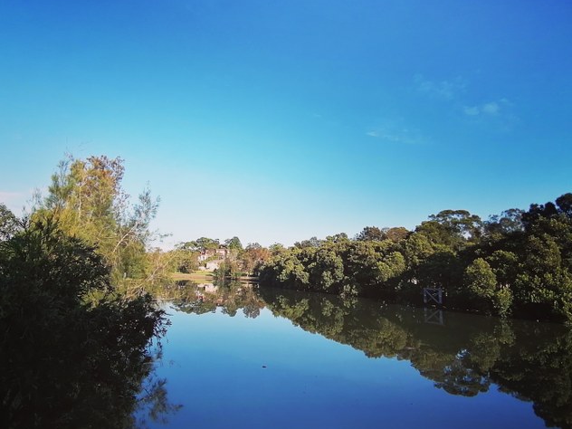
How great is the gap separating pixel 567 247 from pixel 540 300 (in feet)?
14.6

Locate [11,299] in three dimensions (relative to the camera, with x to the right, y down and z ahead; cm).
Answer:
(-396, 123, 560)

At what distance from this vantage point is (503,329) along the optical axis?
25303 mm

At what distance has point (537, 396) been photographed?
13095 mm

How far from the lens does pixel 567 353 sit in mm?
18865

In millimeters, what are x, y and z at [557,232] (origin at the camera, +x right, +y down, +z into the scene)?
(19013, 1276, 28379)

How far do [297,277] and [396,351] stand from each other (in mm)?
36389

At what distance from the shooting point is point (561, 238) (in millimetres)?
28312

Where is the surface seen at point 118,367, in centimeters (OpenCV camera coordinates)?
(-349, 317, 809)

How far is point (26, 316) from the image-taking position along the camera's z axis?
18.7 feet

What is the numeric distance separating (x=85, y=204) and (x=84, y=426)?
16806mm

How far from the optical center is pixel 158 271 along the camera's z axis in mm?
21602

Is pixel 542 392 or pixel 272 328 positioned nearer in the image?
pixel 542 392

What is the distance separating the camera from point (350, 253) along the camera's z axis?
160 ft

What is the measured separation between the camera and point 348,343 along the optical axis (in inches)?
860

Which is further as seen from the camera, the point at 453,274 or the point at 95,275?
the point at 453,274

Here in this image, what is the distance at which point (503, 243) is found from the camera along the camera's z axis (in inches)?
1278

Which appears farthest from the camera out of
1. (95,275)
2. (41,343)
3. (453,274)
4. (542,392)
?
(453,274)

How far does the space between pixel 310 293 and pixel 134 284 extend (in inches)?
1370

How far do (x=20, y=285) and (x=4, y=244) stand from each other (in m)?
1.42

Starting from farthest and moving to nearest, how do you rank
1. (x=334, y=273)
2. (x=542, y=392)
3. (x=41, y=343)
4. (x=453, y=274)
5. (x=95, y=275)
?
(x=334, y=273), (x=453, y=274), (x=542, y=392), (x=95, y=275), (x=41, y=343)

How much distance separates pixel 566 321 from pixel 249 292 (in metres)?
35.5
